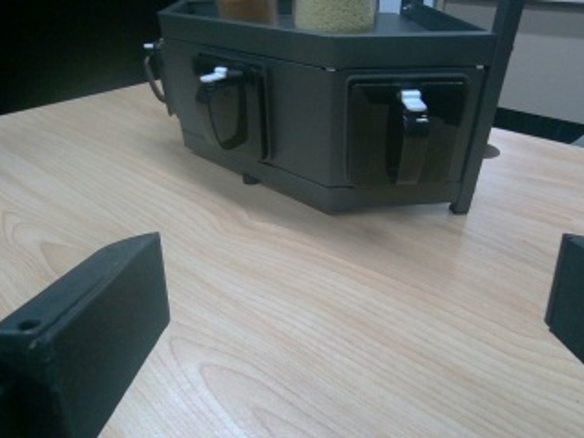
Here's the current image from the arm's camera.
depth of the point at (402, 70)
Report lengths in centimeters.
27.5 cm
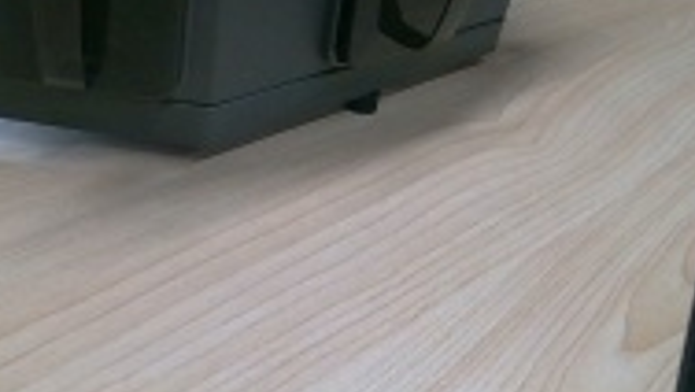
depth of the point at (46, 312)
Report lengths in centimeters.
28.6 cm
